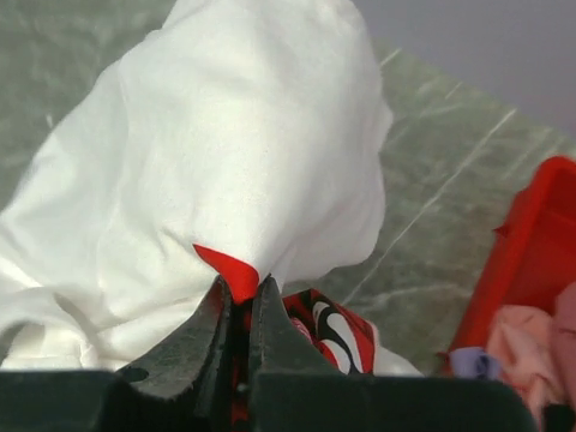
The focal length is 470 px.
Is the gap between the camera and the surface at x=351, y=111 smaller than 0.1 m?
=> No.
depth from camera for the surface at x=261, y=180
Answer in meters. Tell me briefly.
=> From where the picture was taken, the surface at x=261, y=180 is about 0.148 m away.
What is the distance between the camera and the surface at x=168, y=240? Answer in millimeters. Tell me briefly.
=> The camera sees the surface at x=168, y=240 at a depth of 155 mm.
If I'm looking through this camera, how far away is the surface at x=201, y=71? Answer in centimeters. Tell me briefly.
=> Seen from the camera, the surface at x=201, y=71 lies at a depth of 17.3 cm.
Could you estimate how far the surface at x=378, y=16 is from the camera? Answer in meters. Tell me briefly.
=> The camera is separated from the surface at x=378, y=16 by 0.537 m.
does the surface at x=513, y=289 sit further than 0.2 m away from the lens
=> Yes.
